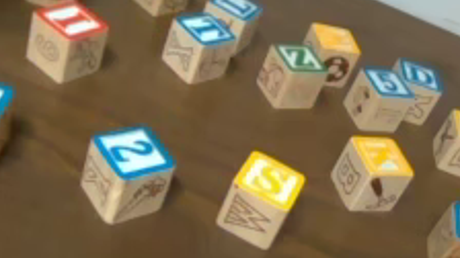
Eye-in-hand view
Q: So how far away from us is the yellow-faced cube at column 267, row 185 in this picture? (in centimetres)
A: about 31.9 centimetres
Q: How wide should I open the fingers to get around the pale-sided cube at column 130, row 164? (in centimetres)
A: about 4.3 centimetres
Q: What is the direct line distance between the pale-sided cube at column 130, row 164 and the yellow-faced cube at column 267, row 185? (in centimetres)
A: about 6.5 centimetres
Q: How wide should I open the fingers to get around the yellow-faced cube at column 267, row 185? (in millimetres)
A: about 28 millimetres
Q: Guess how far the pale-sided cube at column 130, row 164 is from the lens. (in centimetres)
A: about 29.7 centimetres
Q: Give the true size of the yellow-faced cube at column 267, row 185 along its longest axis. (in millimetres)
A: about 41 millimetres
